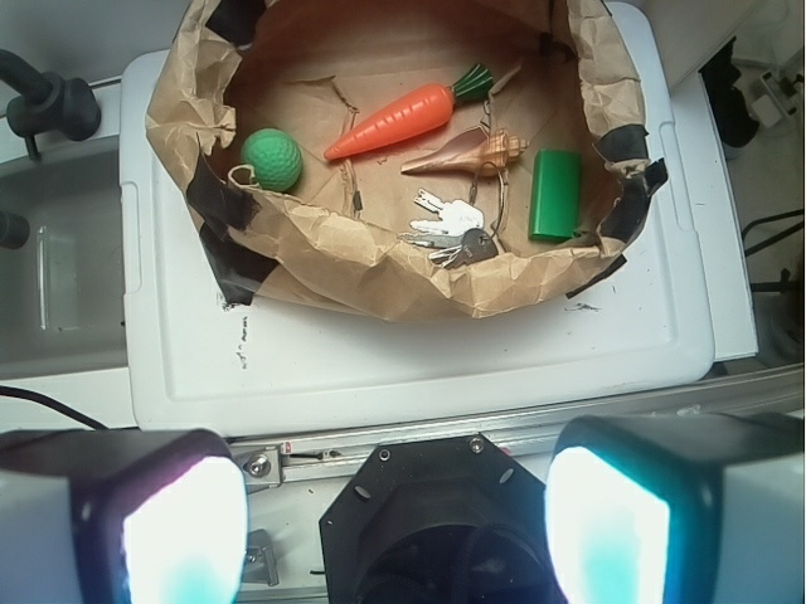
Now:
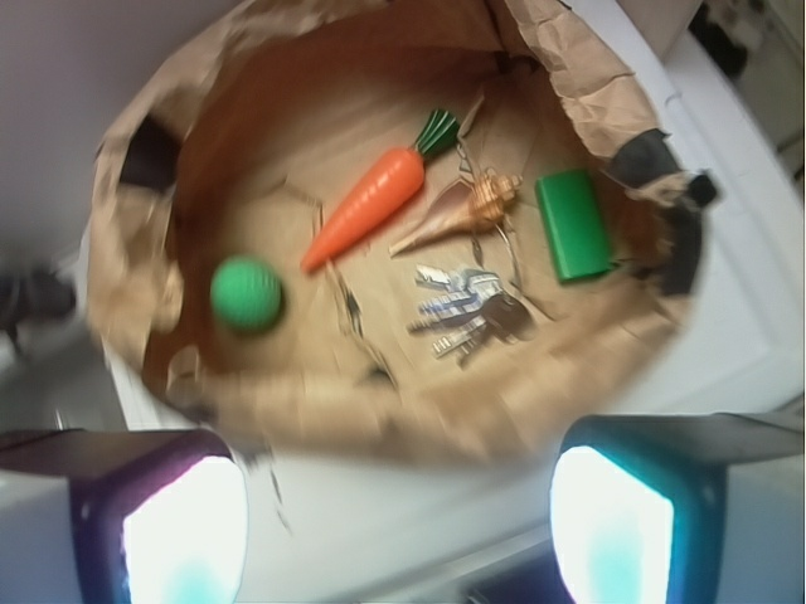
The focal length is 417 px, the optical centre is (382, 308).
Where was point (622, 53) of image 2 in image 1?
[641, 75]
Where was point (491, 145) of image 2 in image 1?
[513, 111]
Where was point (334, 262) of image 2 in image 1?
[352, 161]
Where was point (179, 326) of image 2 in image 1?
[225, 153]
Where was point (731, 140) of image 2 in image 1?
[700, 174]
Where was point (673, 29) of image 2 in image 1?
[686, 68]
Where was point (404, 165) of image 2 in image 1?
[439, 100]
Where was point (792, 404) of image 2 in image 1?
[680, 388]
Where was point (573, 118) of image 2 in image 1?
[585, 99]
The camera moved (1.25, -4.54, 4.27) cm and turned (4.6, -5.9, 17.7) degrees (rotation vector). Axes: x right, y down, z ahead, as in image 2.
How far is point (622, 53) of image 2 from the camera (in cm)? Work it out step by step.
Same point in image 1: (641, 75)
Lens distortion: too large to triangulate
Depth by eye ~ 25.3 cm
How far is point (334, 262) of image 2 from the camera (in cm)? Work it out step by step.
Same point in image 1: (352, 161)
Lens distortion: small
With the camera's turn undone = (352, 161) rotated by (-4.6, 5.9, -17.7) degrees = (358, 207)
Parallax in y = 207 - 262 = -55 px
Pixels from centre = 207 - 308 = -101 px
Depth = (focal length * move down - pixels from centre * move ahead) / parallax = (417 * (-4.54) - (-101) * 4.27) / (-55) = (-1893.18 - (-431.27)) / (-55) = -1461.91 / (-55) = 26.6 cm
